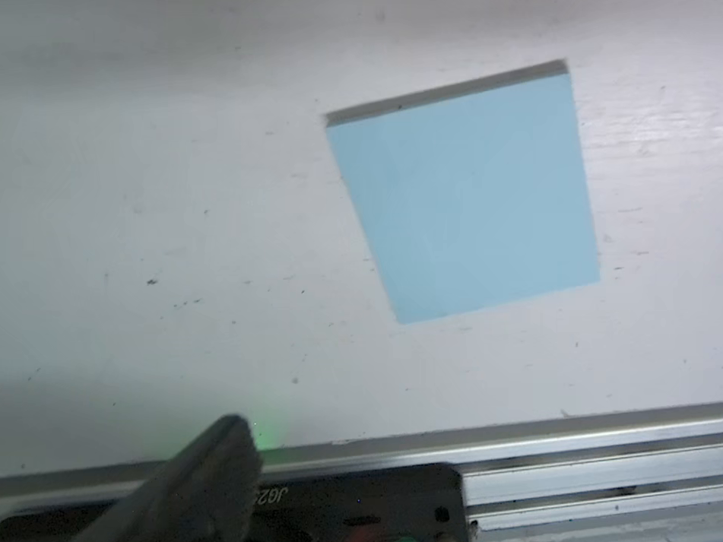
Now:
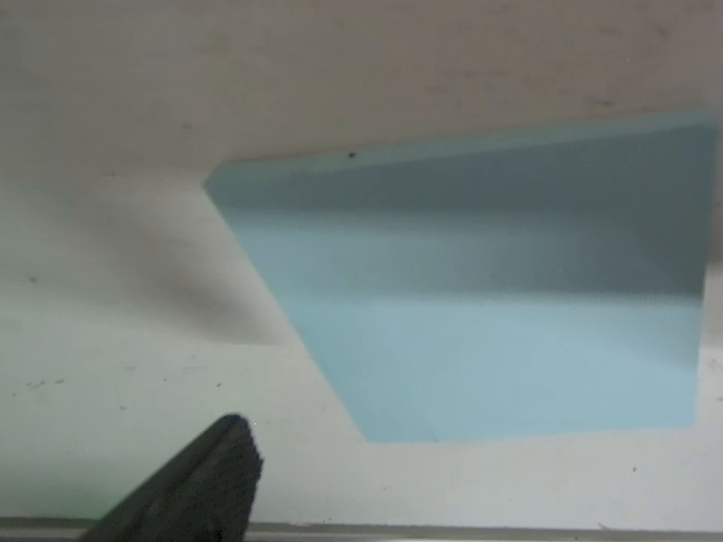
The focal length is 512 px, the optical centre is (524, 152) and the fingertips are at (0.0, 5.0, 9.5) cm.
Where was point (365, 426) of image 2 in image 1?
[399, 308]
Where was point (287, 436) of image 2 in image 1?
[341, 340]
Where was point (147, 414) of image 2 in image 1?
[249, 327]
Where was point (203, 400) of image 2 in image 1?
[288, 309]
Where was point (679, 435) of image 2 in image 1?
[597, 301]
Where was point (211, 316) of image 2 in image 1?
[308, 232]
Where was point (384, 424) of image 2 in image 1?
[411, 304]
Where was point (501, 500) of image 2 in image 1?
[490, 391]
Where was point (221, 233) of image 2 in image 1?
[325, 166]
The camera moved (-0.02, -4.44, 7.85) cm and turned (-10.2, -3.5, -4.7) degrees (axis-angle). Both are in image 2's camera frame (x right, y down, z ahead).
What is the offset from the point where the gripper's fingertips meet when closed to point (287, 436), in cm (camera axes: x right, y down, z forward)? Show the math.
Match in image 1: (341, 340)
Lens distortion: small
Without the rotation = (341, 340) rotated by (10.2, 3.5, 4.7) degrees = (373, 226)
Disparity in y = 226 - 436 = -210 px
Pixels from centre = 226 - 152 = 74 px
Depth = (focal length × move down - pixels from centre × move ahead) / disparity = (512 × (-4.44) - 74 × 7.85) / (-210) = (-2273.28 - 580.9) / (-210) = -2854.18 / (-210) = 13.6 cm
Right of the camera ≈ -6.3 cm
Down from the camera ≈ 7.1 cm
From the fingertips = (right, down, depth) - fingertips = (-6.3, 7.1, 13.6) - (0.0, 5.0, 9.5) = (-6.3, 2.1, 4.1) cm
Would the fingertips close on that exact spot? no
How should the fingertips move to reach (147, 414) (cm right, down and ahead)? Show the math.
Match in image 1: (249, 327)
Lens distortion: small
Without the rotation = (249, 327) rotated by (10.2, 3.5, 4.7) degrees = (289, 207)
Disparity in y = 207 - 414 = -207 px
Pixels from centre = 207 - 152 = 55 px
Depth = (focal length × move down - pixels from centre × move ahead) / disparity = (512 × (-4.44) - 55 × 7.85) / (-207) = (-2273.28 - 431.75) / (-207) = -2705.03 / (-207) = 13.1 cm
Right of the camera ≈ -9.7 cm
Down from the camera ≈ 6.2 cm
From the fingertips = (right, down, depth) - fingertips = (-9.7, 6.2, 13.1) - (0.0, 5.0, 9.5) = (-9.7, 1.2, 3.6) cm
Would the fingertips close on that exact spot? no
